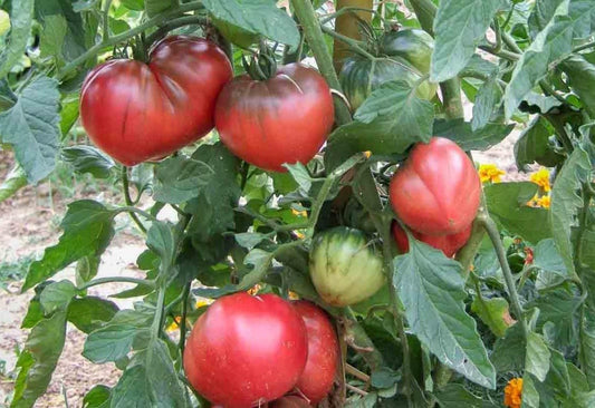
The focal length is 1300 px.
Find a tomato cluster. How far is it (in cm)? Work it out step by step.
Location: (201, 105)
Edges: (80, 98), (333, 116)
Size in the image = √((333 − 80)² + (116 − 98)²) = 254 px
True size ≈ 16.5 cm
Depth = focal length × true size ÷ size in the image = 1300 × 16.5 ÷ 254 = 84.4 cm
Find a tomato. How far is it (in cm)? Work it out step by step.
Location: (154, 99)
Edges: (88, 134), (228, 60)
Size in the image = √((228 − 88)² + (134 − 60)²) = 158 px
True size ≈ 10.4 cm
Depth = focal length × true size ÷ size in the image = 1300 × 10.4 ÷ 158 = 85.6 cm
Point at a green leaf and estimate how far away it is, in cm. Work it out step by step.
Location: (441, 311)
Edges: (410, 242), (487, 387)
Size in the image = √((487 − 410)² + (387 − 242)²) = 164 px
True size ≈ 10.5 cm
Depth = focal length × true size ÷ size in the image = 1300 × 10.5 ÷ 164 = 83.2 cm
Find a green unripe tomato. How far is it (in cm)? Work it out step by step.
Location: (378, 75)
Edges: (339, 77), (435, 84)
Size in the image = √((435 − 339)² + (84 − 77)²) = 96 px
True size ≈ 6.5 cm
Depth = focal length × true size ÷ size in the image = 1300 × 6.5 ÷ 96 = 88.0 cm
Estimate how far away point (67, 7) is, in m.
0.86
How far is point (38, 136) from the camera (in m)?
0.76
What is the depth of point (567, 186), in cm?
84.9
